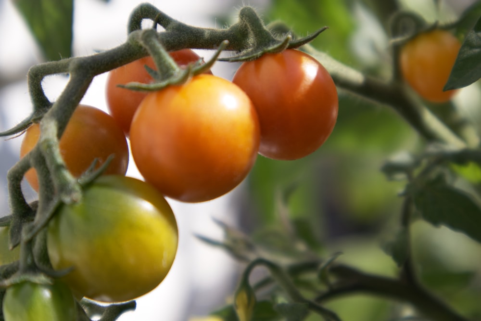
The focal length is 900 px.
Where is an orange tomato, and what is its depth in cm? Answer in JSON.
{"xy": [196, 138], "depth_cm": 19.5}
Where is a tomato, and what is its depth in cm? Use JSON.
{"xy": [114, 239], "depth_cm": 18.8}
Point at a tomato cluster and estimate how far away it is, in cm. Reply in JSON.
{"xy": [170, 164], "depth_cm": 19.6}
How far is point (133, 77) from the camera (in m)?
0.223
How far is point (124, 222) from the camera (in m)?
0.190
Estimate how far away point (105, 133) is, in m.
0.213
